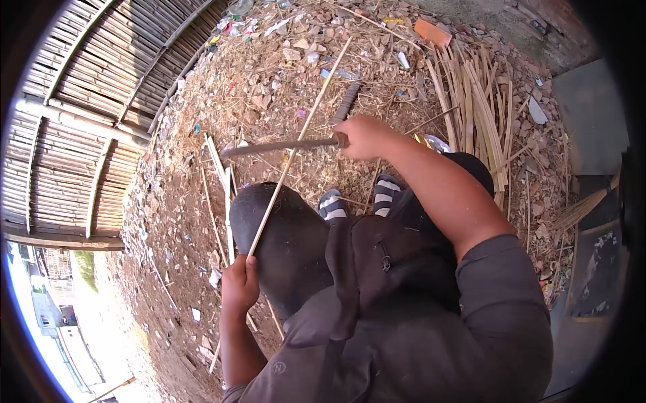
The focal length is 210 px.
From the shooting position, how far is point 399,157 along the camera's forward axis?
32.9 cm

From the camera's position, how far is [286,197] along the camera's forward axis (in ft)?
1.402

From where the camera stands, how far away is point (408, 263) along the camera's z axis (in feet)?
0.749

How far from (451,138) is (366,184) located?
0.387 m

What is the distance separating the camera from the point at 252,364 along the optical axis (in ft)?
0.983

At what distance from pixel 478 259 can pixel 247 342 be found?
0.425 meters

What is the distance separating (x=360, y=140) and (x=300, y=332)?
35.2 cm

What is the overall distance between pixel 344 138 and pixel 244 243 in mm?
289

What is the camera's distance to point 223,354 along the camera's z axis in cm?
29.5

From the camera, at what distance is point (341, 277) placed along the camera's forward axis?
9.90 inches

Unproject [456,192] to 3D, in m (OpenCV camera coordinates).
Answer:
(0.191, -0.008, 0.244)

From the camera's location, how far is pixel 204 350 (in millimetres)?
833

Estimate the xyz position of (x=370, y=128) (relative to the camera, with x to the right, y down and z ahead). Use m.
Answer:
(0.091, -0.126, 0.352)

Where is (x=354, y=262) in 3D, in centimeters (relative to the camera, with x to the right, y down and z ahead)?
(4.7, 8.7, 27.1)

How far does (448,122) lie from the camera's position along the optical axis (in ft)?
2.140

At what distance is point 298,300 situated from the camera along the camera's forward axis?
0.409m
